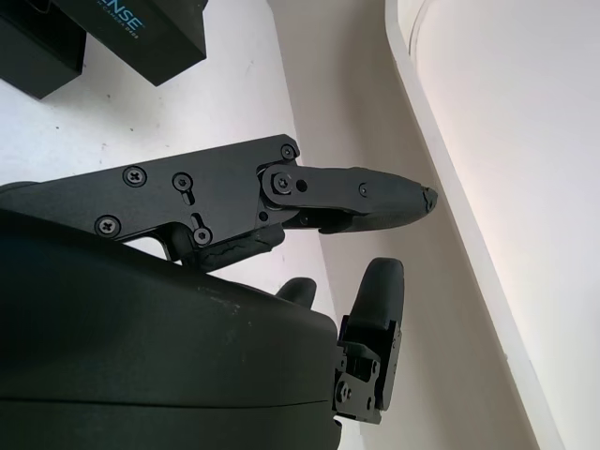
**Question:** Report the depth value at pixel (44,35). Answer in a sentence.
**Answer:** The distance from the camera to pixel (44,35) is 19.0 centimeters.

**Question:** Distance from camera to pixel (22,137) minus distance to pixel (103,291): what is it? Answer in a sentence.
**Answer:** The camera's distance to pixel (22,137) is greater than its distance to pixel (103,291) by 15.3 centimeters.

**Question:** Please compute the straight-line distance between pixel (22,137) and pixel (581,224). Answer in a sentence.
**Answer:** Measured point to point, pixel (22,137) and pixel (581,224) are 69.3 centimeters apart.

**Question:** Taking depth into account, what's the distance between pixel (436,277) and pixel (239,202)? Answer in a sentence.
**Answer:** Pixel (436,277) and pixel (239,202) are 54.2 centimeters apart.

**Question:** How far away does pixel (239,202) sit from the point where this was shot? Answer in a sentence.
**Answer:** In this image, the depth of pixel (239,202) is roughly 8.6 centimeters.

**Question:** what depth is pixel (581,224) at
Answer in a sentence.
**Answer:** From the lens, pixel (581,224) is about 57.0 centimeters away.

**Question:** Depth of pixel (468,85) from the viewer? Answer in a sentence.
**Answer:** The scene depth at pixel (468,85) is 69.1 centimeters.

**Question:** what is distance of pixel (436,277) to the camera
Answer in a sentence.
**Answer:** Pixel (436,277) has a depth from the camera of 57.5 centimeters.

